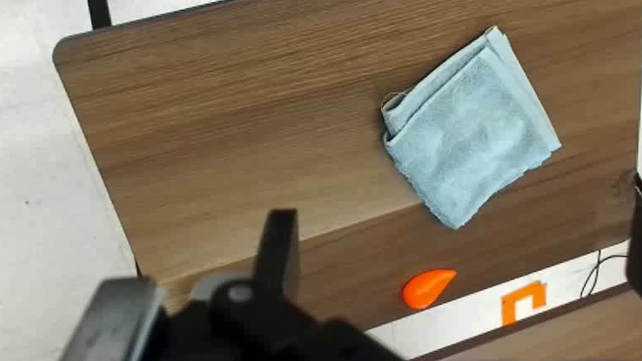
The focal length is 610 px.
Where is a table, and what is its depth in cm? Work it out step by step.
Position in the image: (231, 136)
Edges: (115, 207), (641, 84)
Size in pixels = √((641 - 115)² + (207 - 84)²) = 540 px
True size ≈ 62.0 cm
Depth = focal length × true size / size in pixels = 610 × 62.0 / 540 = 70.0 cm
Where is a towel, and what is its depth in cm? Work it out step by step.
Position in the image: (473, 136)
Edges: (404, 178), (531, 87)
Size in pixels = √((531 - 404)² + (178 - 87)²) = 156 px
True size ≈ 17.6 cm
Depth = focal length × true size / size in pixels = 610 × 17.6 / 156 = 68.8 cm
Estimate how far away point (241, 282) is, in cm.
11.7
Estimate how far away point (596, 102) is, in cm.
74.4
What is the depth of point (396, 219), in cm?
74.5
